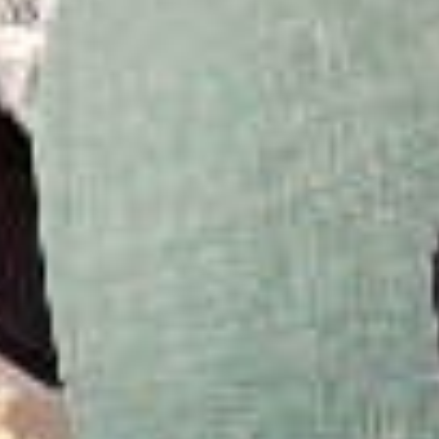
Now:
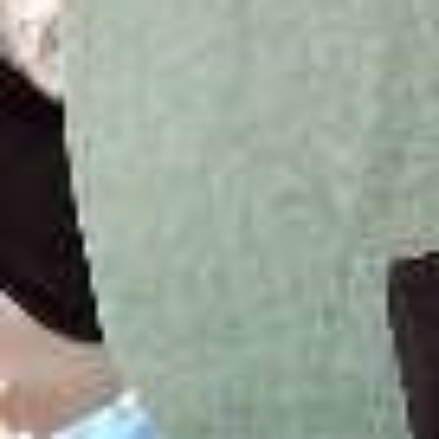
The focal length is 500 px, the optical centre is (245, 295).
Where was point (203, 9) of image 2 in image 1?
[202, 155]
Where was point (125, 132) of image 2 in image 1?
[110, 306]
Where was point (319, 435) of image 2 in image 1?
out of view
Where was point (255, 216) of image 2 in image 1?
out of view
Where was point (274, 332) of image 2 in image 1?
out of view
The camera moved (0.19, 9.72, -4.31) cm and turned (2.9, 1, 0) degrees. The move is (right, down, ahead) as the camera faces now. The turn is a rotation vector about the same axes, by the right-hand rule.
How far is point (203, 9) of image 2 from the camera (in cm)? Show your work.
In image 1: (202, 155)
Lens distortion: too large to triangulate
Estimated depth ≈ 22.2 cm
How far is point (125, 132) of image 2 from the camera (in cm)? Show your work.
In image 1: (110, 306)
Lens distortion: too large to triangulate
Estimated depth ≈ 24.2 cm
